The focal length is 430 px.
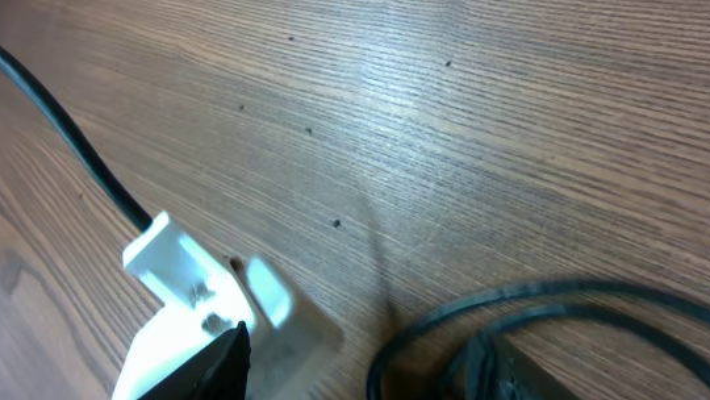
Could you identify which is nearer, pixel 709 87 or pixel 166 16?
pixel 709 87

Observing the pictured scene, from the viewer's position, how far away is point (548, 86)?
0.567ft

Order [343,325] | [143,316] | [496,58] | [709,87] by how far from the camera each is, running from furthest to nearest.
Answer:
[143,316]
[343,325]
[496,58]
[709,87]

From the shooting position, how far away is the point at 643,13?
0.157 meters

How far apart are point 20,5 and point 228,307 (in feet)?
1.786

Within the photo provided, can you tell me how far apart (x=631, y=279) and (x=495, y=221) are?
0.053 meters

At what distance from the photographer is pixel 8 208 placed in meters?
0.434

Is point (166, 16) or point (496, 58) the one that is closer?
point (496, 58)

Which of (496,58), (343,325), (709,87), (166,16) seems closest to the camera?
(709,87)

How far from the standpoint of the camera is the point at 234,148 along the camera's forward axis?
26.7cm

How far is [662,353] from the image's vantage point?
0.475 feet

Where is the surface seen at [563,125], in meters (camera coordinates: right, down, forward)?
(0.084, -0.030, 0.168)

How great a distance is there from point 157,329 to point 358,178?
0.373ft

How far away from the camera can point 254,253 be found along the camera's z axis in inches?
9.82

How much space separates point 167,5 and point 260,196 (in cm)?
18.5

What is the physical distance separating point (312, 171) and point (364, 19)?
0.282 feet

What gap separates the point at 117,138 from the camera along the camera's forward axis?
34.0 centimetres

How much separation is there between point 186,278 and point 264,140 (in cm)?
12.7

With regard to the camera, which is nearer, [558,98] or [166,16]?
[558,98]

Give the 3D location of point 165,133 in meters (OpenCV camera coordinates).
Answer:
(-0.136, -0.048, 0.307)

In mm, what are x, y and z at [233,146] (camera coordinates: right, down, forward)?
(-76, -33, 268)

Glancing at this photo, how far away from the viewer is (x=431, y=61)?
202 millimetres

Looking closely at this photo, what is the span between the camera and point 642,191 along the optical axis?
0.152m
